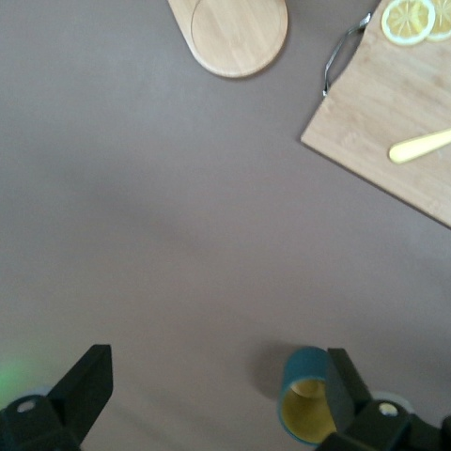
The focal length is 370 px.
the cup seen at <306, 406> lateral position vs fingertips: right by 93 mm
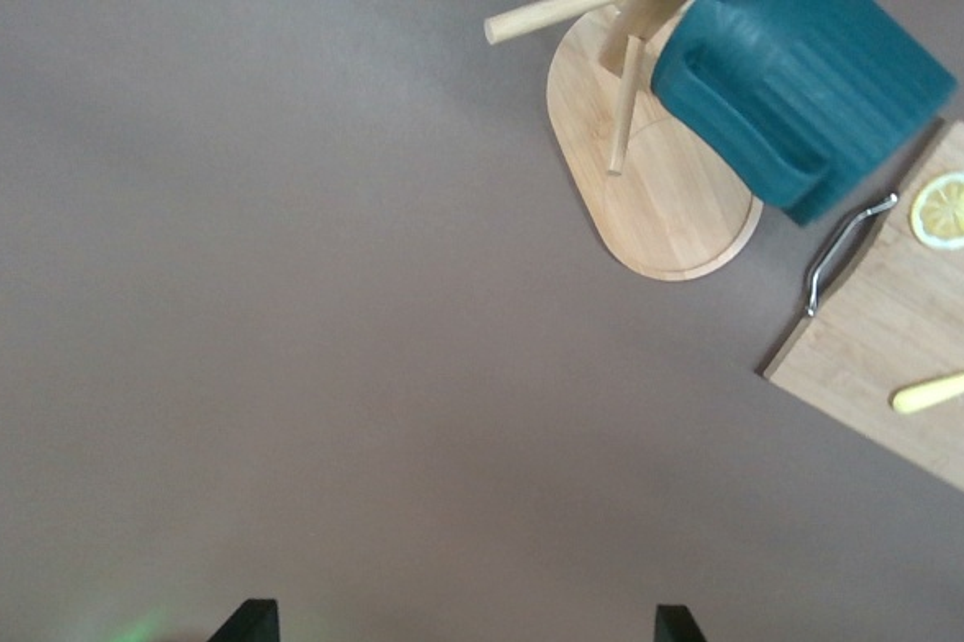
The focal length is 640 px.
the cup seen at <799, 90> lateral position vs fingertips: right by 123 mm
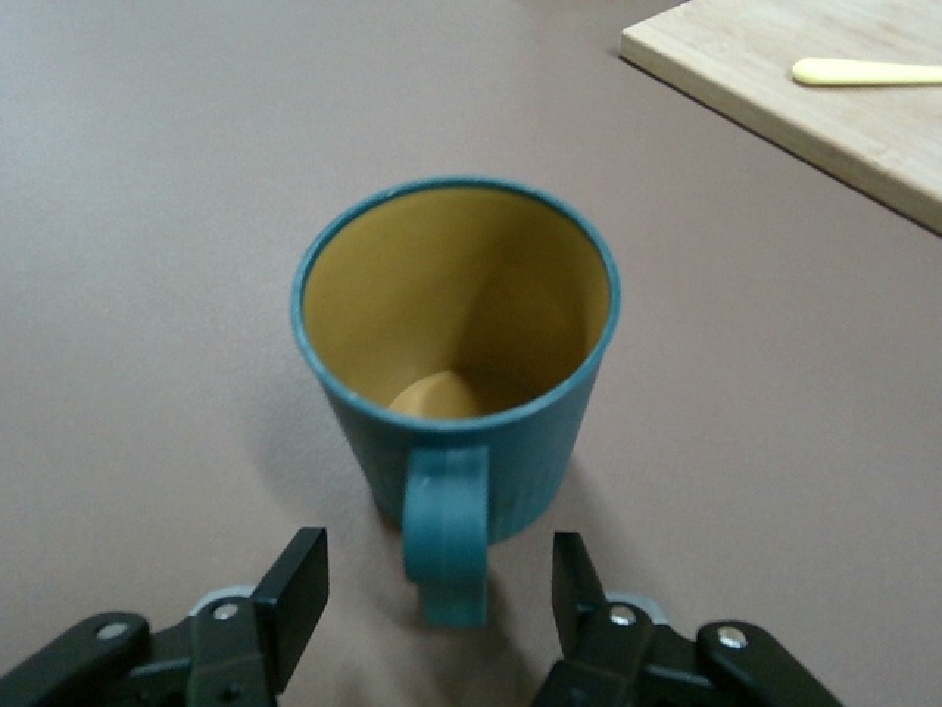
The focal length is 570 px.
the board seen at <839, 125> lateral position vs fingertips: right by 214 mm
